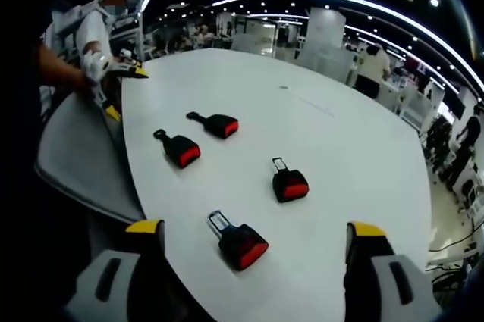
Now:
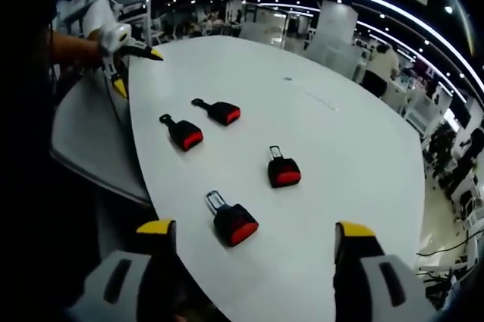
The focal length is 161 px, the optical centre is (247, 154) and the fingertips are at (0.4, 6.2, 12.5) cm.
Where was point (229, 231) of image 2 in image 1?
[236, 254]
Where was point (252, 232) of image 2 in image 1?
[261, 253]
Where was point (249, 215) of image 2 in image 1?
[257, 235]
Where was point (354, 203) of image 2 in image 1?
[363, 208]
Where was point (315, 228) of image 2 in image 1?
[327, 240]
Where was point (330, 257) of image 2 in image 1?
[341, 258]
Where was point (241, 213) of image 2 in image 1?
[248, 233]
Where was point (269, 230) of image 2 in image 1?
[279, 248]
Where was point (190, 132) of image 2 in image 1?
[187, 147]
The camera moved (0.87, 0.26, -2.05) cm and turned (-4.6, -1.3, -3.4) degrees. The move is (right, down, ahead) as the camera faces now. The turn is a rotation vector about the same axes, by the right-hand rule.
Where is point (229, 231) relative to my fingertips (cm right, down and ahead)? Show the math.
Match in image 1: (236, 254)
Lens distortion: too large to triangulate
Depth ~ 19.2 cm
Right of the camera ~ -2.5 cm
Down from the camera ~ 10.1 cm
Offset = (right, down, depth) - fingertips = (-2.5, 10.1, 19.2) - (0.4, 6.2, 12.5) = (-2.9, 3.9, 6.7) cm
Would closing now pinch that exact spot? no
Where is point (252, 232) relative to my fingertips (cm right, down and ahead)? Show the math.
Match in image 1: (261, 253)
Lens distortion: too large to triangulate
Depth ~ 20.6 cm
Right of the camera ~ 0.6 cm
Down from the camera ~ 10.9 cm
Offset = (right, down, depth) - fingertips = (0.6, 10.9, 20.6) - (0.4, 6.2, 12.5) = (0.2, 4.7, 8.1) cm
Would closing now pinch that exact spot? no
